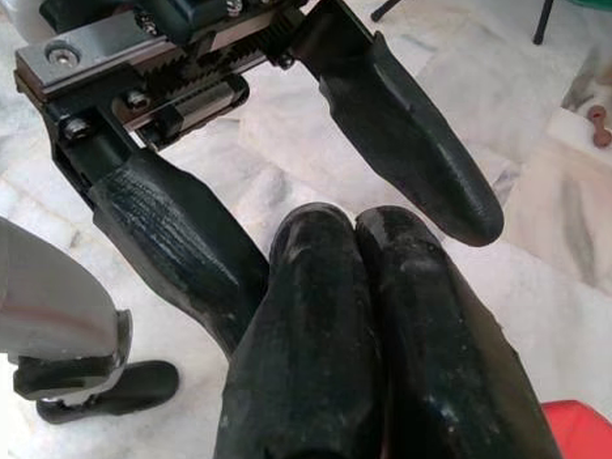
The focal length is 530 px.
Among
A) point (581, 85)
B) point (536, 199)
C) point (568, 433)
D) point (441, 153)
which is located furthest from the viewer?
point (581, 85)

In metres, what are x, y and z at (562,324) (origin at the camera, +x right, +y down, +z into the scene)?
(0.453, 0.169, 0.907)

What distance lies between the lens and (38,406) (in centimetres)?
77.9

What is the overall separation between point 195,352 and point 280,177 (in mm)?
359

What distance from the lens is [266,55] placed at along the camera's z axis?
0.519ft

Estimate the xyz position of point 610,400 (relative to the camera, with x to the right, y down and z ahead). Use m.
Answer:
(0.505, 0.285, 0.855)

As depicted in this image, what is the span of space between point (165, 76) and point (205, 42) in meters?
0.01

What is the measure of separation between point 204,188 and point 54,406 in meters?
0.77

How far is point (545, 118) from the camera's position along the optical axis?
3.697ft

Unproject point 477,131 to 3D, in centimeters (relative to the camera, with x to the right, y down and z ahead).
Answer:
(36.9, -21.0, 109.6)

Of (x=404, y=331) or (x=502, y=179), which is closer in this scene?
(x=404, y=331)

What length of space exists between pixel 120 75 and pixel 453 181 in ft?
0.29

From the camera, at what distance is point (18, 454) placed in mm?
769

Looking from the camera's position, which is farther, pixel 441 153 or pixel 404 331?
pixel 441 153

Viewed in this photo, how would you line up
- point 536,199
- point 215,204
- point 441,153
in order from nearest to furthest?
point 215,204 → point 441,153 → point 536,199

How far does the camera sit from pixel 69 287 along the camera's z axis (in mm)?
405

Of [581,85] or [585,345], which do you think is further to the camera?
[581,85]

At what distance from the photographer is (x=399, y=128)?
0.486 ft

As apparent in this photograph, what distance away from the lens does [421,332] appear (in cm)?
6.2

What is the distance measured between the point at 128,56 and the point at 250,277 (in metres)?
0.06

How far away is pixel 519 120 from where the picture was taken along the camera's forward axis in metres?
1.12

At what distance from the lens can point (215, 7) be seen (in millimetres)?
112
